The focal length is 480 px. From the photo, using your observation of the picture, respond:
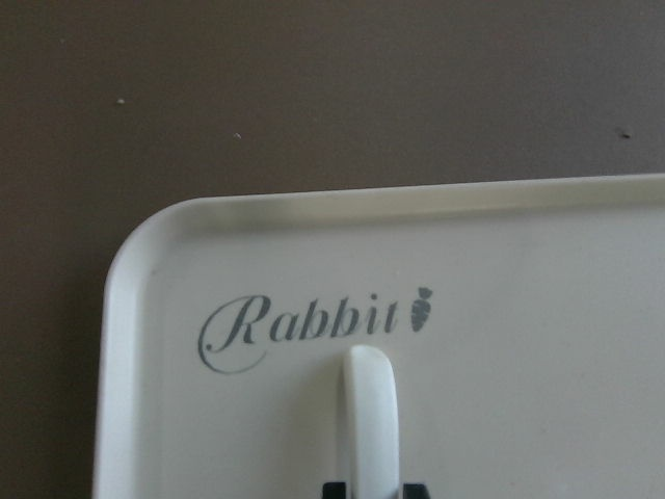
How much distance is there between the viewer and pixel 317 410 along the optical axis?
0.17 m

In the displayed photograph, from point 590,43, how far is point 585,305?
0.13 m

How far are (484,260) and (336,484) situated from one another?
0.10 metres

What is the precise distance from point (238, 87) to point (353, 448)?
0.15m

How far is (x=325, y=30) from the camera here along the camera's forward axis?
0.22 m

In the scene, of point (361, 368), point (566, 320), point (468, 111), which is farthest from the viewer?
point (468, 111)

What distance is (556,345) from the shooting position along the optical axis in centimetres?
18.1

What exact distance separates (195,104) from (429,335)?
137 mm

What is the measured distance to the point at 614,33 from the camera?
0.23 meters

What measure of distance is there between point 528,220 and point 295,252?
0.313ft

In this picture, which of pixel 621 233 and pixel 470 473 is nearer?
pixel 470 473

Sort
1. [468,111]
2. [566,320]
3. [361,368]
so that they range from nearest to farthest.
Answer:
[361,368], [566,320], [468,111]

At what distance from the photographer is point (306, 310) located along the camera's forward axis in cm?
17.9

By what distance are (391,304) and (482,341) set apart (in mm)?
37

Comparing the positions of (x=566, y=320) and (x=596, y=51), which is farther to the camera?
(x=596, y=51)

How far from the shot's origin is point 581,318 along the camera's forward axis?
185 mm

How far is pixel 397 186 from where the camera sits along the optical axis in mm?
201

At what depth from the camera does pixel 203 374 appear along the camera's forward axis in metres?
0.17

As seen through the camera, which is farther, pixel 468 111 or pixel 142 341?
pixel 468 111

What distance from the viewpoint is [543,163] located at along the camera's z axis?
0.21 m

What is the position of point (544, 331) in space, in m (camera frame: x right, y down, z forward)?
(0.080, 0.032, 0.182)

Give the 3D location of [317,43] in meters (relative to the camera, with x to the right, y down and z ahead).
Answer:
(-0.008, -0.094, 0.221)

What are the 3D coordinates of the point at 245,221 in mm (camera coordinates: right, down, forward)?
(-34, -10, 184)
